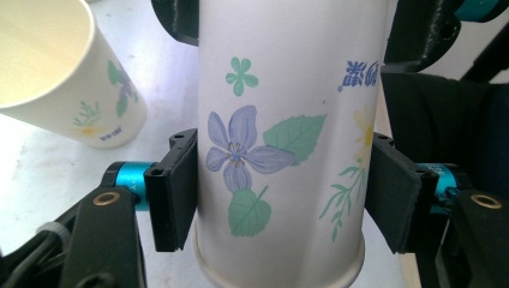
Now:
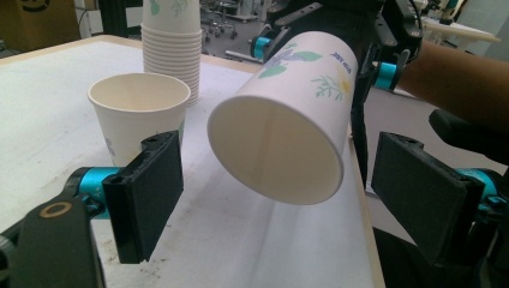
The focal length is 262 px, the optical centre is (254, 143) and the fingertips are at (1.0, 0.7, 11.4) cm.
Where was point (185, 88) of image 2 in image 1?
[78, 3]
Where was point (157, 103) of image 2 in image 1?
[69, 39]
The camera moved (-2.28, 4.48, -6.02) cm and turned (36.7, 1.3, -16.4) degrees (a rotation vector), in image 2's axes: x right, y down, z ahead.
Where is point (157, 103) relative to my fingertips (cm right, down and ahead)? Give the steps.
Match in image 1: (69, 39)
Lens distortion: small
Corrected for the turn = (69, 39) rotated by (-36.7, -1.3, 16.4) degrees = (89, 165)
Parallax in x = 89 - 157 = -68 px
Pixels from centre = 89 - 254 = -165 px
Depth = (focal length * move right - pixels from centre * move ahead) / parallax = (262 * (-2.28) - (-165) * (-6.02)) / (-68) = (-597.36 - 993.3) / (-68) = -1590.66 / (-68) = 23.4 cm
Right of the camera = (x - centre x) * depth / focal length = (157 - 254) * 23.4 / 262 = -8.7 cm
Down from the camera = (y - centre y) * depth / focal length = (103 - 143) * 23.4 / 262 = -3.6 cm
Offset = (right, down, depth) - fingertips = (-8.7, -3.6, 23.4) - (1.0, 0.7, 11.4) = (-9.7, -4.3, 12.0) cm
Between the fingers? no
